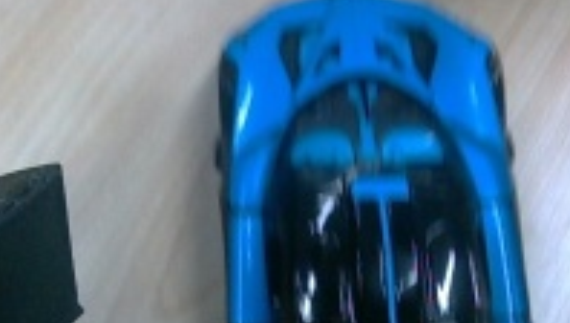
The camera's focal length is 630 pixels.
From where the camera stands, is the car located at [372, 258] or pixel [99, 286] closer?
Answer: The car located at [372, 258].
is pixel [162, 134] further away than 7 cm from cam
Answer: Yes.
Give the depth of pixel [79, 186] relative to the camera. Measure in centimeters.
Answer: 16.2 cm.
